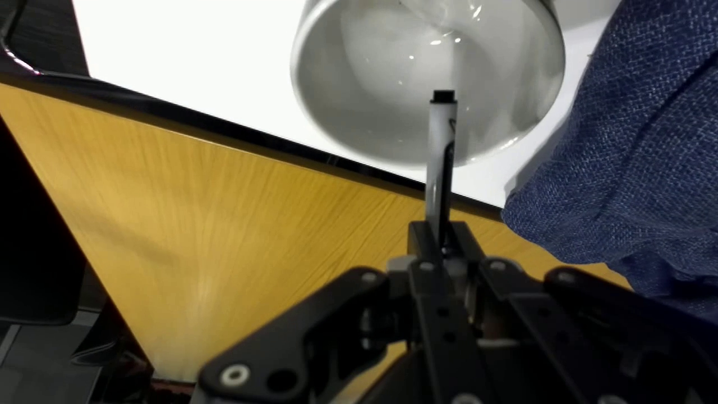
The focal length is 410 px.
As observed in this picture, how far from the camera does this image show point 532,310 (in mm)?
98

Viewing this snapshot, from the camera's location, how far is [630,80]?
9.71 inches

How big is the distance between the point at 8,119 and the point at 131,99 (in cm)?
12.8

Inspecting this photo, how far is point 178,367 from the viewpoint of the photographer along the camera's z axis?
1633 millimetres

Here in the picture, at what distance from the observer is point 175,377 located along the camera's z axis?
1924 mm

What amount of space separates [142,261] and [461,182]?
531 mm

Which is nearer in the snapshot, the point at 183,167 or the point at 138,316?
the point at 183,167

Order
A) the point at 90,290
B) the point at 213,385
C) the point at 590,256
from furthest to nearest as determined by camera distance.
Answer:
1. the point at 90,290
2. the point at 590,256
3. the point at 213,385

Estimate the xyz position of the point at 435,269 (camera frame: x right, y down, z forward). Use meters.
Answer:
(0.022, 0.020, 0.126)

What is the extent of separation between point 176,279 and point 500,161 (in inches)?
23.50

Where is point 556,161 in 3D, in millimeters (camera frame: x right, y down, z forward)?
(145, -32, 309)

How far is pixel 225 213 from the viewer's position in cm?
50.0

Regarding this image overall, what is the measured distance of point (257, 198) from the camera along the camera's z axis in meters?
0.46

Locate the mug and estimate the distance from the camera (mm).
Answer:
[387,83], 256 mm

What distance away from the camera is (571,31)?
257mm

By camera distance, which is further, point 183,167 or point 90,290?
point 90,290

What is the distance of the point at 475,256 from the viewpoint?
0.14m

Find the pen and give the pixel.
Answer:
(440, 157)

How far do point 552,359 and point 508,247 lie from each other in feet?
1.49
